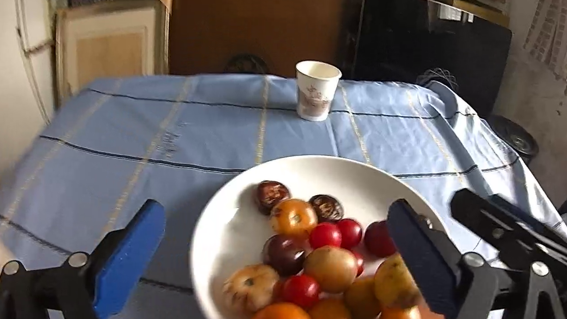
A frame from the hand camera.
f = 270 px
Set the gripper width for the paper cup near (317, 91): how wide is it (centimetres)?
Roughly 6.2 cm.

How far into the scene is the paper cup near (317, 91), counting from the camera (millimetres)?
Its depth is about 429 mm.

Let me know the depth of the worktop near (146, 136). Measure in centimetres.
About 39.1 cm from the camera.

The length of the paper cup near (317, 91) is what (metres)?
Probably 0.105 m.

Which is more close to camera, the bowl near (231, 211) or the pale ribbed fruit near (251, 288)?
Closer: the pale ribbed fruit

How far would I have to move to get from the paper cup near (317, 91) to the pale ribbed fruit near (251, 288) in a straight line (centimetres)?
I'd say 31.6 cm.

